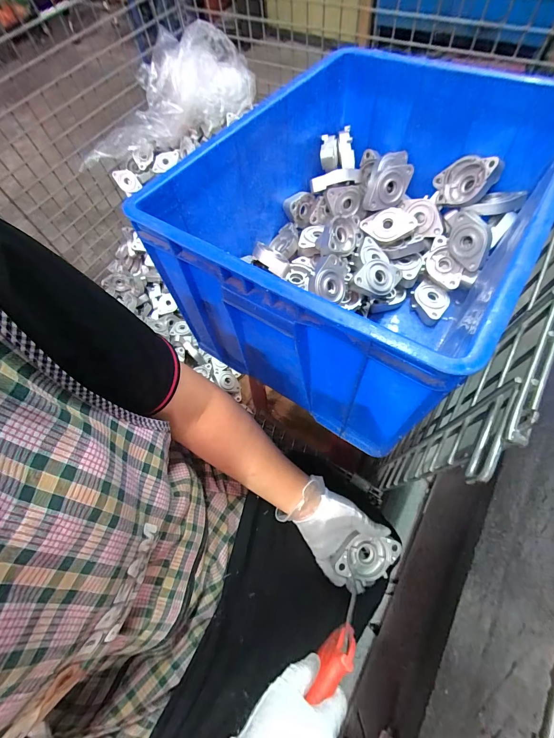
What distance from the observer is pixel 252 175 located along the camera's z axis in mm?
521

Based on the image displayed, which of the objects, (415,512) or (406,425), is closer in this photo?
(406,425)

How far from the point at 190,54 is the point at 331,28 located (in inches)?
16.75

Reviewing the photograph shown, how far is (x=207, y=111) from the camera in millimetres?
1017

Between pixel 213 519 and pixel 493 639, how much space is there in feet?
1.046

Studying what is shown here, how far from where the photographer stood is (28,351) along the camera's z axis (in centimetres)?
18.0

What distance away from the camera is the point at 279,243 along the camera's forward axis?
65.3cm

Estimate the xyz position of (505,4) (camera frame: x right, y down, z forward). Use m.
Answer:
(0.521, -0.834, 0.729)

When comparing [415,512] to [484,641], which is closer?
[484,641]

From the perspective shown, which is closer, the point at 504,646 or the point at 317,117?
the point at 504,646

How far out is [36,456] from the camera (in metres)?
0.184

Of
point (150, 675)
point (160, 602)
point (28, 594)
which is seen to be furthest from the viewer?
point (150, 675)

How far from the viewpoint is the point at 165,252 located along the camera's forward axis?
15.07 inches

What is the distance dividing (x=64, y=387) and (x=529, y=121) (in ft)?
2.396

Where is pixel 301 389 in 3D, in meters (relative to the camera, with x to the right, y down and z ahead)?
(0.038, 0.031, 0.490)

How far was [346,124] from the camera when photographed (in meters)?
0.633

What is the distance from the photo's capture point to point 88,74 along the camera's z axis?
2.951ft

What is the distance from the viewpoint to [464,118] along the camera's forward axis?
0.551m

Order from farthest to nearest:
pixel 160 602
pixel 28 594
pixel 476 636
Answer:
pixel 160 602 → pixel 476 636 → pixel 28 594

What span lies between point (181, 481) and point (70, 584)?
188 millimetres

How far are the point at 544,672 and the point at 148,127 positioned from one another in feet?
4.427

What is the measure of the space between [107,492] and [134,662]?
11.12 inches

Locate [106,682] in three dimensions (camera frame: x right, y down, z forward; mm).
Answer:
(-176, 324, 329)
